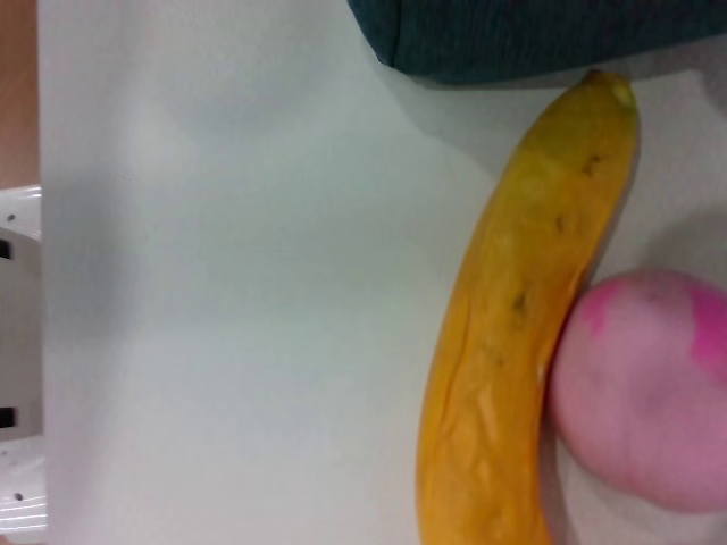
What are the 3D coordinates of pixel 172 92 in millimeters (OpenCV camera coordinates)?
(-76, -70, 263)

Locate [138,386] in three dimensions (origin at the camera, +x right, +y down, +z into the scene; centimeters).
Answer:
(-8.3, 4.0, 24.8)

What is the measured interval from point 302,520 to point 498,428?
7.7cm

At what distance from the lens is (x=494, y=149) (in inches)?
9.79

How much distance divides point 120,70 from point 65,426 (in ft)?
0.441

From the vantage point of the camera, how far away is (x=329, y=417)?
0.241 m

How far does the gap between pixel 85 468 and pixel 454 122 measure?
0.181 m

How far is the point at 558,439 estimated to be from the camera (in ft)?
0.770

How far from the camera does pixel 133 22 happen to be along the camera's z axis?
0.881 ft

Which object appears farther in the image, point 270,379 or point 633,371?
point 270,379

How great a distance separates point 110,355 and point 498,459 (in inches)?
5.57

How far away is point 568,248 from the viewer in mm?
222

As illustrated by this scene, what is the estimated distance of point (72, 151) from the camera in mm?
264

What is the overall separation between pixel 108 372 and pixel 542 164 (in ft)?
0.555

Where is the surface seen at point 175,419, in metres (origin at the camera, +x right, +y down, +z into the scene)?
(-0.069, 0.051, 0.245)

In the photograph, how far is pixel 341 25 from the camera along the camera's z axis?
0.855ft

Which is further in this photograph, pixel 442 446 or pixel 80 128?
pixel 80 128

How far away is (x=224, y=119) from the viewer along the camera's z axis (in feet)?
0.852

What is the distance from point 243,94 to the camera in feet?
0.854

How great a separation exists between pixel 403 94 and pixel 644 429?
0.141 meters
